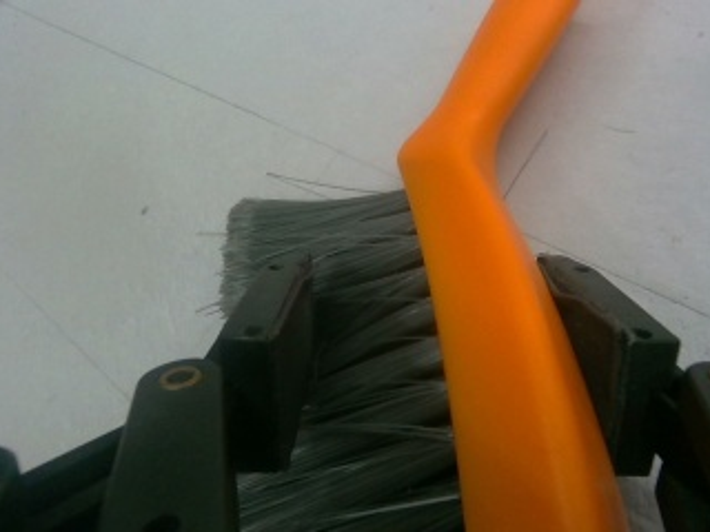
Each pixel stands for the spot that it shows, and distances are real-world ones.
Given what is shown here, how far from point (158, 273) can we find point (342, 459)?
90 mm

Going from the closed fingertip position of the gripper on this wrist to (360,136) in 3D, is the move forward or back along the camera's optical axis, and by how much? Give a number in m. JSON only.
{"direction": "forward", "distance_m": 0.036}

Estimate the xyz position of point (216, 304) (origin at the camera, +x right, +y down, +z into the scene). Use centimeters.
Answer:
(-3.9, 1.1, 13.9)

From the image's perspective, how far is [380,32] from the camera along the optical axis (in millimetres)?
162

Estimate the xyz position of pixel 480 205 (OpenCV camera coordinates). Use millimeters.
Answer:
(23, -11, 89)

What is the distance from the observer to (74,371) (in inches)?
5.79

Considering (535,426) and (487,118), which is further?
(487,118)

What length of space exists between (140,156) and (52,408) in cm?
8.7

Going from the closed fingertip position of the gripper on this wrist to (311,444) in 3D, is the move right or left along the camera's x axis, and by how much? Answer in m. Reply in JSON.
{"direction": "left", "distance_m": 0.023}

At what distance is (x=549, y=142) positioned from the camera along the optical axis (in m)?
0.126

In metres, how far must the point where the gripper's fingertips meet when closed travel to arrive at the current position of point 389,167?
0.045

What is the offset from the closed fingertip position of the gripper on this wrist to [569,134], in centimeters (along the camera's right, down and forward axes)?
(4.2, -4.2, 1.4)

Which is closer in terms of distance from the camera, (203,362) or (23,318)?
(203,362)

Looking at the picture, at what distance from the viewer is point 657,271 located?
0.346 ft

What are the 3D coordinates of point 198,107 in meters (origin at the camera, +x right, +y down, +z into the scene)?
(-0.056, -0.057, 0.176)

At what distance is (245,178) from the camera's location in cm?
15.6

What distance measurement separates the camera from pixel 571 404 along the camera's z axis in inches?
2.73

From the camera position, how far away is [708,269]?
0.335ft

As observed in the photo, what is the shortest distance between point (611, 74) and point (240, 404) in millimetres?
127

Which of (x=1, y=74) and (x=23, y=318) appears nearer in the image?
(x=23, y=318)

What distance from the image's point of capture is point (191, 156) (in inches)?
6.59

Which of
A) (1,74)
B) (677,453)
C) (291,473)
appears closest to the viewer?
(677,453)

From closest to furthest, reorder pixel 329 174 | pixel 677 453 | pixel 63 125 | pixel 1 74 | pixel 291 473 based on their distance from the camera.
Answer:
pixel 677 453
pixel 291 473
pixel 329 174
pixel 63 125
pixel 1 74

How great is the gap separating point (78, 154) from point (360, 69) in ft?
0.369

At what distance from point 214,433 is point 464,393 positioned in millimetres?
37

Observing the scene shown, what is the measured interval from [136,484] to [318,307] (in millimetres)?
57

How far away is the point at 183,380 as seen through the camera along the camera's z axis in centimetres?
7.0
